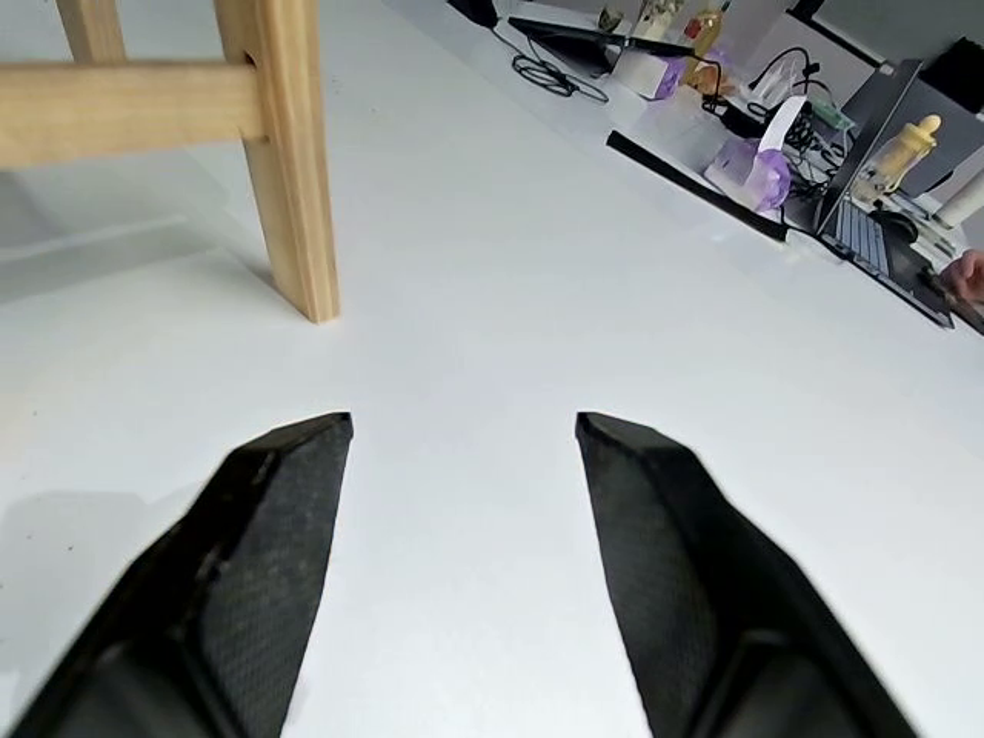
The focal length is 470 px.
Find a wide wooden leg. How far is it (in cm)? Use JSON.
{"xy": [86, 46], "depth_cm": 23.1}
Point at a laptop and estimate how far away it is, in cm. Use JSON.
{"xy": [877, 249], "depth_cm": 60.0}
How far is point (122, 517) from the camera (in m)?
0.159
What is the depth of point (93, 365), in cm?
18.3
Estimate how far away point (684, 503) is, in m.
0.065
